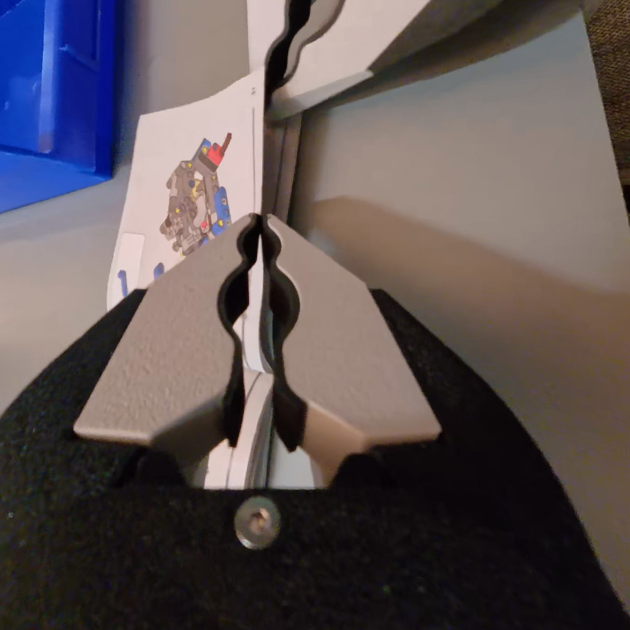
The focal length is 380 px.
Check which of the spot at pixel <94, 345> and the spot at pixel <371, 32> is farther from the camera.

spot at pixel <371, 32>

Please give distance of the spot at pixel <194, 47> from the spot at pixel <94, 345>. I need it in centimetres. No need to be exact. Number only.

20

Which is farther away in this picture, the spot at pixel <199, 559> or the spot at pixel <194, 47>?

spot at pixel <194, 47>

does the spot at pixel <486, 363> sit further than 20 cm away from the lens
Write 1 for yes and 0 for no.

0

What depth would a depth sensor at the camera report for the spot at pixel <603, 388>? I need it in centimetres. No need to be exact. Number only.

14

